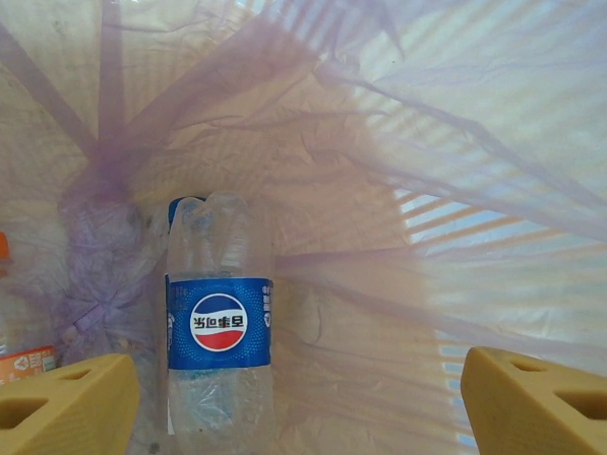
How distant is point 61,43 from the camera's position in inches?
5.11

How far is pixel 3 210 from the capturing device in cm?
23.9

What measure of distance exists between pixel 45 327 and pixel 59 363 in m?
0.03

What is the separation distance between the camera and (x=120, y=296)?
273 mm

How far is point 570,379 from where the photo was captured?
0.07m

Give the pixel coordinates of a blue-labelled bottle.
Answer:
(218, 337)

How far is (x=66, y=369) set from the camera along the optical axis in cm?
8.2

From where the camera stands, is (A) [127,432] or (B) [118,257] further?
(B) [118,257]

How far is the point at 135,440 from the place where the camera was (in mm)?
261

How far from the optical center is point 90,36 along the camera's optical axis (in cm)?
13.0

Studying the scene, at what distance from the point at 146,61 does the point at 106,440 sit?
0.416ft

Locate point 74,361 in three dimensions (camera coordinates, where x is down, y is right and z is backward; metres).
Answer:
(0.088, -0.151, -0.256)

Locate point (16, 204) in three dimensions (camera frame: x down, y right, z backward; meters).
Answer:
(-0.014, -0.179, -0.240)

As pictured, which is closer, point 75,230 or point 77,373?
point 77,373

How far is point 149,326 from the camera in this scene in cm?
27.8

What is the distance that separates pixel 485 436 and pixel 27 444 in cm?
8.6

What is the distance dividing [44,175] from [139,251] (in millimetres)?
88

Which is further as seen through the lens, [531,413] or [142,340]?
[142,340]
